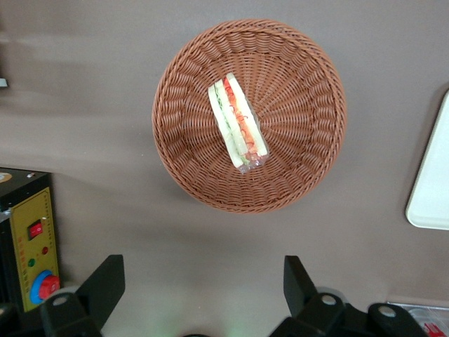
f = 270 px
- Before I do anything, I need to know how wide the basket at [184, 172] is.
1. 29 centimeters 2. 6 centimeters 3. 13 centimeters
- 1
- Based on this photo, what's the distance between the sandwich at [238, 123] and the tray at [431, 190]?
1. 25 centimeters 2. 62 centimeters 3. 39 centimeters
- 3
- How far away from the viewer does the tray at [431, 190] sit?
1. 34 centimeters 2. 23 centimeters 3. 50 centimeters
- 3
